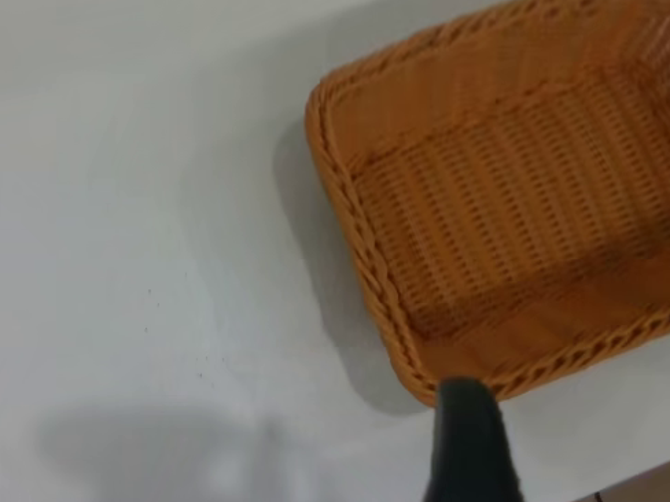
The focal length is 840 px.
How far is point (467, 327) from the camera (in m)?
0.53
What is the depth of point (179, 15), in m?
0.55
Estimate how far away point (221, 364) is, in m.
0.51
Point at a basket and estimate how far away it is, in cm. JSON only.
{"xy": [526, 183], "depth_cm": 55.7}
